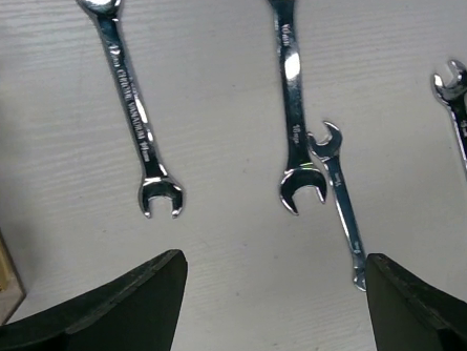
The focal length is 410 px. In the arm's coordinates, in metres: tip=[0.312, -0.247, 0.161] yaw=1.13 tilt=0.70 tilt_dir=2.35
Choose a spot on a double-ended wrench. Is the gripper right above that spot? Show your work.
Double-ended wrench: pixel (132, 102)
Where the gripper would land: (225, 192)
Offset right in the picture ≈ -0.055 m
Offset up in the picture ≈ 0.059 m
Picture right, in the arm's axes = (cos(yaw), sin(yaw)) = (cos(1.13), sin(1.13)) = (0.427, 0.904)
Picture up, in the arm's axes = (-sin(yaw), cos(yaw)) = (-0.904, 0.427)
Move = offset right · picture right + offset up · picture up = -0.055 · (0.427, 0.904) + 0.059 · (-0.904, 0.427) = (-0.077, -0.025) m
Target = tip + move = (0.312, -0.247) + (-0.077, -0.025) = (0.235, -0.272) m
Length of the move = √((-0.077)² + (-0.025)²) = 0.081 m
Lined up (within 0.02 m)? 0.081 ≥ 0.02, so no
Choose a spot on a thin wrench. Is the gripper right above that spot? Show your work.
Thin wrench: pixel (342, 202)
Where the gripper would land: (225, 192)
Offset right in the picture ≈ 0.084 m
Offset up in the picture ≈ -0.010 m
Picture right, in the arm's axes = (cos(yaw), sin(yaw)) = (cos(1.13), sin(1.13)) = (0.427, 0.904)
Picture up, in the arm's axes = (-sin(yaw), cos(yaw)) = (-0.904, 0.427)
Move = offset right · picture right + offset up · picture up = 0.084 · (0.427, 0.904) + (-0.010) · (-0.904, 0.427) = (0.045, 0.072) m
Target = tip + move = (0.312, -0.247) + (0.045, 0.072) = (0.357, -0.175) m
Length of the move = √(0.045² + 0.072²) = 0.085 m
Lined up (within 0.02 m)? 0.085 ≥ 0.02, so no
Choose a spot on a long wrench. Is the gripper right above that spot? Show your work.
Long wrench: pixel (290, 91)
Where the gripper would land: (225, 192)
Offset right in the picture ≈ 0.044 m
Offset up in the picture ≈ 0.067 m
Picture right, in the arm's axes = (cos(yaw), sin(yaw)) = (cos(1.13), sin(1.13)) = (0.427, 0.904)
Picture up, in the arm's axes = (-sin(yaw), cos(yaw)) = (-0.904, 0.427)
Move = offset right · picture right + offset up · picture up = 0.044 · (0.427, 0.904) + 0.067 · (-0.904, 0.427) = (-0.042, 0.068) m
Target = tip + move = (0.312, -0.247) + (-0.042, 0.068) = (0.270, -0.179) m
Length of the move = √((-0.042)² + 0.068²) = 0.080 m
Lined up (within 0.02 m)? 0.080 ≥ 0.02, so no
